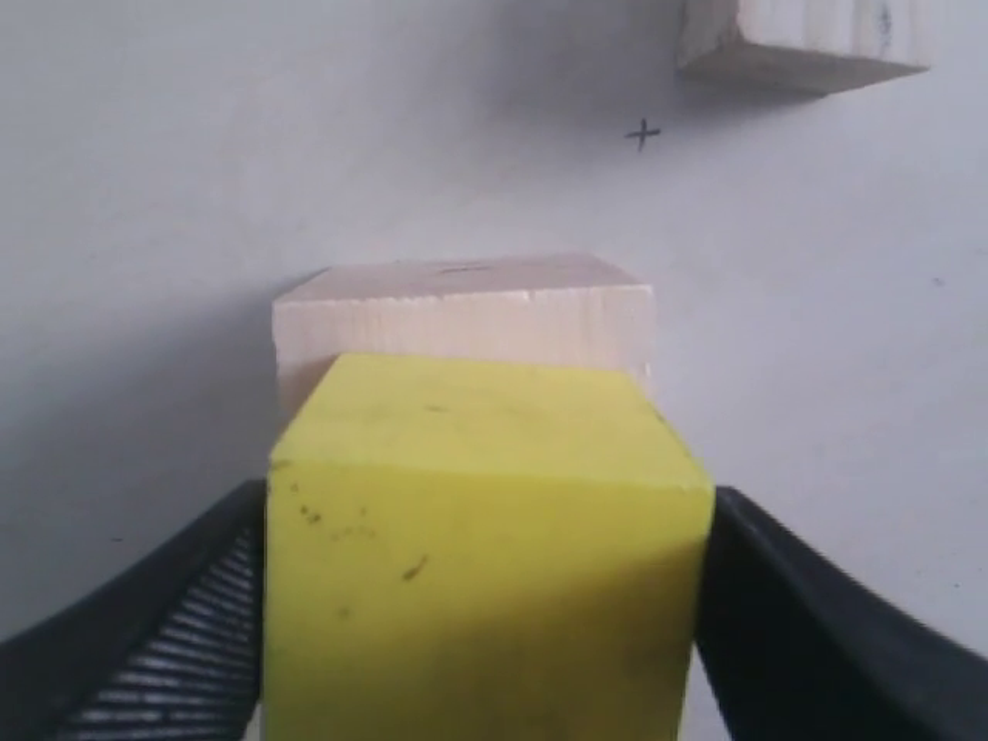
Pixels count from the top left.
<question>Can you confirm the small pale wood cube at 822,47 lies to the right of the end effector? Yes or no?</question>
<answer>Yes</answer>
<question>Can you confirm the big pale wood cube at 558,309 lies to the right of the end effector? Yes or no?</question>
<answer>Yes</answer>
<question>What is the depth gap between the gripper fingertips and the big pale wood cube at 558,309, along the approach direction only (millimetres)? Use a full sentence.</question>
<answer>Counting only the direction the gripper points, the big pale wood cube at 558,309 is ahead of the jaw tips by 49 millimetres.</answer>
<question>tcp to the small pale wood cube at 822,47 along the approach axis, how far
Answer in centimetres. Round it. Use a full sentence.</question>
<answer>Along the tool axis, the small pale wood cube at 822,47 sits beyond the tool tip by 9 centimetres.</answer>
